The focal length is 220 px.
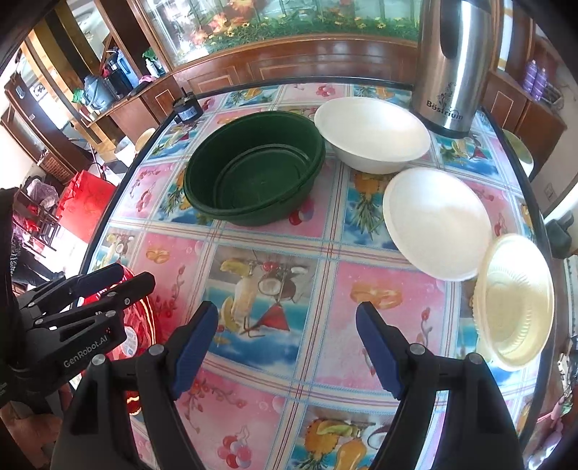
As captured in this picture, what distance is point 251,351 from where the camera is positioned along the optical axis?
8.04 inches

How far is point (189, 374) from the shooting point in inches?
2.81

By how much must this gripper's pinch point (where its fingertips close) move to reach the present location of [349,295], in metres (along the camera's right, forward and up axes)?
(0.060, 0.080, -0.014)

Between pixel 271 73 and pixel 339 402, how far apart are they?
4.215ft

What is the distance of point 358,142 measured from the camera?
0.949 ft

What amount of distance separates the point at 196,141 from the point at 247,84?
221mm

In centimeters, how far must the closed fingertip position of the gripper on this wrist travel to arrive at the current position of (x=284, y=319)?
9.1

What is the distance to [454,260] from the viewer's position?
7.68 inches

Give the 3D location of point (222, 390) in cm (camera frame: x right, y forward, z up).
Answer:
(-6.7, 19.0, -15.3)

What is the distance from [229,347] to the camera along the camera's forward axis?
0.688 feet

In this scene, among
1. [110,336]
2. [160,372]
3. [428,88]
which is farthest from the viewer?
[428,88]

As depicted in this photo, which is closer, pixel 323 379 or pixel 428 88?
pixel 323 379

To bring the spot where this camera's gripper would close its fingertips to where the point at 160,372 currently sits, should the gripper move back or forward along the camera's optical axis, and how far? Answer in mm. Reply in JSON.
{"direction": "back", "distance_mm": 69}

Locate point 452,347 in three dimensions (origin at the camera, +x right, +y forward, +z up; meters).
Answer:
(0.168, 0.161, -0.105)

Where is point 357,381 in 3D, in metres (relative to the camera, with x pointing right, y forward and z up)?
(0.066, 0.173, -0.128)

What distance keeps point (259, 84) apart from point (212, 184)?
0.327 metres

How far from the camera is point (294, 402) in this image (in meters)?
0.175

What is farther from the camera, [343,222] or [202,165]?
[202,165]

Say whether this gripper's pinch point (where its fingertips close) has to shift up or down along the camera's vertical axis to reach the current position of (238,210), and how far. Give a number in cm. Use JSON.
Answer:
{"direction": "up", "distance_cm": 6.8}

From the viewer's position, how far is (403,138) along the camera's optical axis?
25.1 centimetres

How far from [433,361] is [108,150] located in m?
2.450

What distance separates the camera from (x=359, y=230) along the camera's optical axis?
0.235 metres

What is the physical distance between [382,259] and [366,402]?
14.6 cm

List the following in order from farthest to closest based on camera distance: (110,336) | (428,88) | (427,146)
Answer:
1. (428,88)
2. (427,146)
3. (110,336)

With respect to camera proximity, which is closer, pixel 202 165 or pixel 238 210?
pixel 238 210

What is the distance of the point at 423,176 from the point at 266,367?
0.261 meters

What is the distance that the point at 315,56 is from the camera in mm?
773
